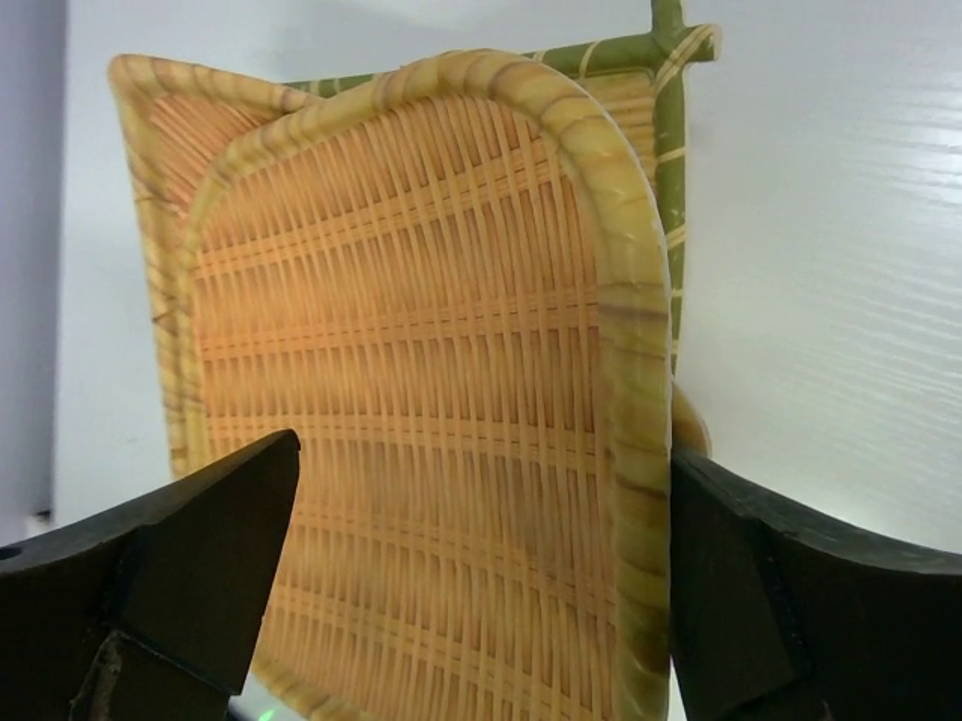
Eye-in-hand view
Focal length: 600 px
| TCP to the green-rimmed plate at pixel (669,135) along tool axis | 0.07 metres |
| the top orange-tan plate at pixel (423,301) along-axis distance ahead of gripper | 0.04 metres |
| TCP lateral offset to the green-rimmed plate at pixel (669,135) | right by 0.05 metres |
| the top orange-tan plate at pixel (423,301) L/R of the gripper | left |
